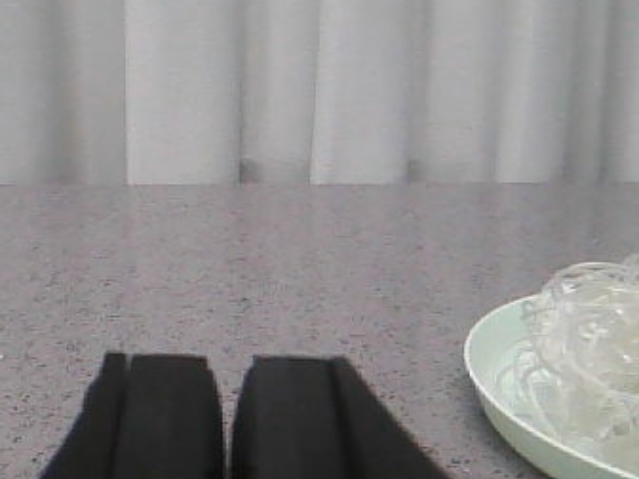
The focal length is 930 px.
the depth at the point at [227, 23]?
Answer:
0.687 m.
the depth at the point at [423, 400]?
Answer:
0.374 m.
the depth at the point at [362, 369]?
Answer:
0.400 m.
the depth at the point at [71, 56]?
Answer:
0.702 m.
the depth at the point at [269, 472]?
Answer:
0.094 m.
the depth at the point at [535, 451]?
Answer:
0.317 m.
